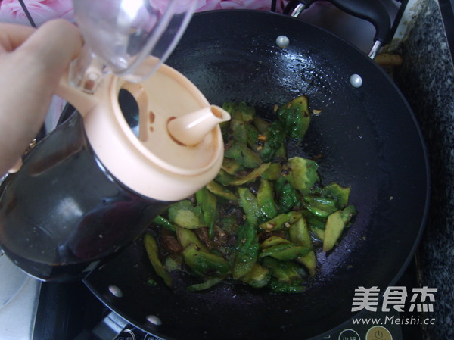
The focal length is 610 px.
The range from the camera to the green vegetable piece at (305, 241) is 54 cm.
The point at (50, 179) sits 36 cm from the camera.
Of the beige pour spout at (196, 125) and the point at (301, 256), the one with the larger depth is the point at (301, 256).
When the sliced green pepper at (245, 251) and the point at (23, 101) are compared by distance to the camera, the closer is the point at (23, 101).
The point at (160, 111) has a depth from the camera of 35 cm.
